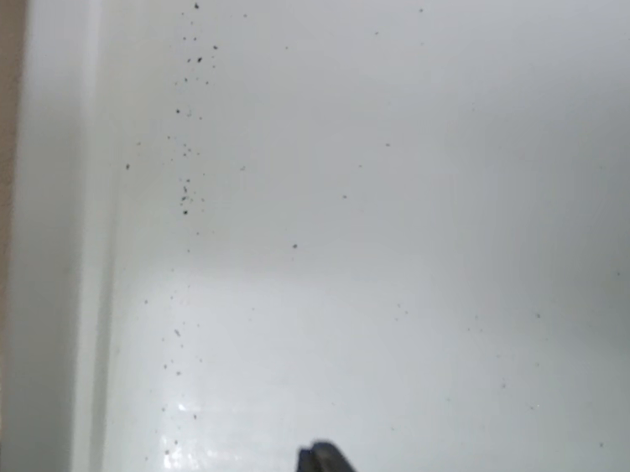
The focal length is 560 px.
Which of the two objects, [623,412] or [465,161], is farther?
[623,412]

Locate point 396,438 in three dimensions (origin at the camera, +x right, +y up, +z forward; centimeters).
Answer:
(2.0, -5.2, 18.0)

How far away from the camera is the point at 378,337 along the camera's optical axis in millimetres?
172

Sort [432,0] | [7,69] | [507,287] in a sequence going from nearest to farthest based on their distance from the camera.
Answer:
[7,69] < [432,0] < [507,287]

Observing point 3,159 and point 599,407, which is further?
point 599,407

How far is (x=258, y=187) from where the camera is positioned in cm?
15.4

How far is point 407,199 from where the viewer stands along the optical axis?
6.57 inches

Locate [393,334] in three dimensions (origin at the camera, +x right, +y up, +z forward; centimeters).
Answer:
(1.9, -2.4, 17.3)

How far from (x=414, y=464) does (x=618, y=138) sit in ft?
0.339

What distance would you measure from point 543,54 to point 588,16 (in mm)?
16

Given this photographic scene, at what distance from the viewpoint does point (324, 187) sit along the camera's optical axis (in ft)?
0.522

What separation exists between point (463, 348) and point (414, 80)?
72 millimetres

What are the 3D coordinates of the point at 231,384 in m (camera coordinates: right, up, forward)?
(-0.025, -0.038, 0.162)

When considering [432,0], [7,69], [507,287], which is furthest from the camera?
[507,287]

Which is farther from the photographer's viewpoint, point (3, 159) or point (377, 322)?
point (377, 322)

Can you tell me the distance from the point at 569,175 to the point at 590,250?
0.84 inches

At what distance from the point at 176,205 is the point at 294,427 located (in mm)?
68

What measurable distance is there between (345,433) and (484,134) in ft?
0.287

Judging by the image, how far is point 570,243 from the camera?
18.5 centimetres

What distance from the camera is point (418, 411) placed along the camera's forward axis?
0.180 metres

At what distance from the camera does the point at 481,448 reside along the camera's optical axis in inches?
7.42

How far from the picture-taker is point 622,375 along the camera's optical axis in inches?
7.80

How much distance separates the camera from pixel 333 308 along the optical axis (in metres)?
0.166
